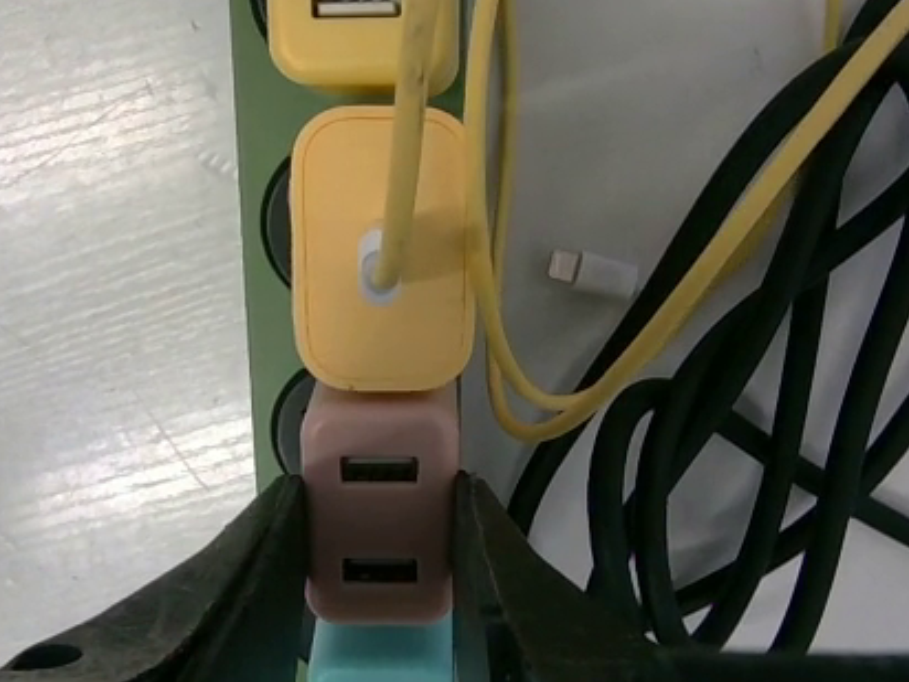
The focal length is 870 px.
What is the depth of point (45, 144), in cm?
19.3
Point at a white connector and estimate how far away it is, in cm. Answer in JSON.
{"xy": [596, 274], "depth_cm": 20.1}
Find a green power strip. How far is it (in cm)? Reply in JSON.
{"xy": [272, 107], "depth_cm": 16.2}
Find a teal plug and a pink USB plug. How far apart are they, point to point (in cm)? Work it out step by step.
Teal plug: pixel (380, 680), depth ~ 14.6 cm
Pink USB plug: pixel (380, 455), depth ~ 13.9 cm
Offset in the image plane ~ 3.9 cm
Depth offset = 14.6 - 13.9 = 0.7 cm
Distance = sqrt(offset in the image plane**2 + depth offset**2) = sqrt(3.9**2 + 0.7**2) = 4.0 cm
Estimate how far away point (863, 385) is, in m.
0.191
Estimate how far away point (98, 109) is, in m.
0.190
